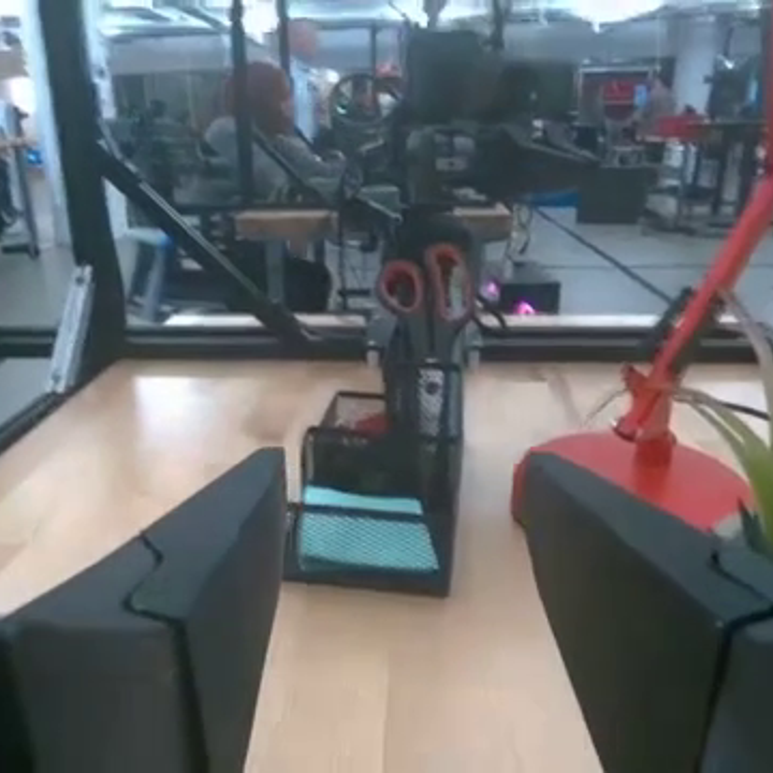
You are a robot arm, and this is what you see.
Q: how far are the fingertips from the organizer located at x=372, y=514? 335mm
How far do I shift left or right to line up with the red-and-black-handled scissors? 50mm to the right
